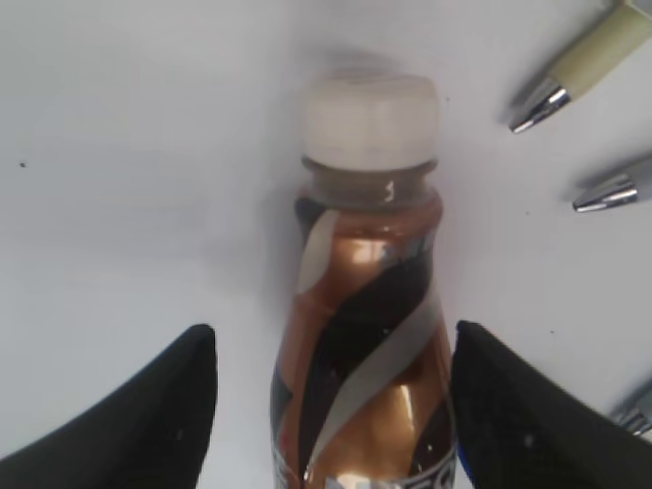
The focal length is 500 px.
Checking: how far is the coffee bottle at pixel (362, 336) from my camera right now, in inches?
Roughly 4.8 inches.
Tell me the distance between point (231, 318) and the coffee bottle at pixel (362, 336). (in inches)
I'd say 2.7 inches.
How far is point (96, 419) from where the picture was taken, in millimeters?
About 79 millimeters.
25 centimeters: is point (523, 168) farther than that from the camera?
No
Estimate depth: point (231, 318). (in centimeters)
Roughly 17.6 centimeters from the viewpoint.
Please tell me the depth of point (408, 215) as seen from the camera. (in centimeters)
11.5 centimeters from the camera.
